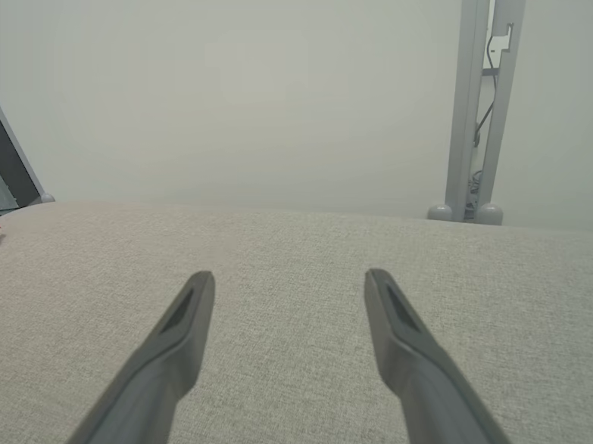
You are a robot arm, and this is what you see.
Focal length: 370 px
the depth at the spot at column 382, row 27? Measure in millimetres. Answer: Approx. 535 mm.
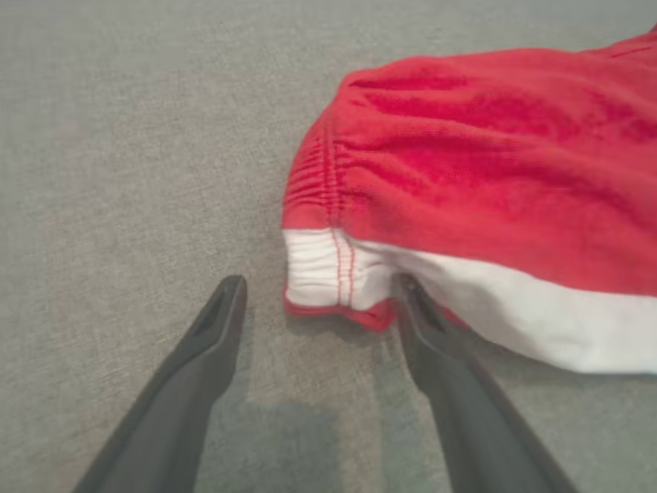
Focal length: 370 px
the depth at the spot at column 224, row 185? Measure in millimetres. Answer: Approx. 148 mm.
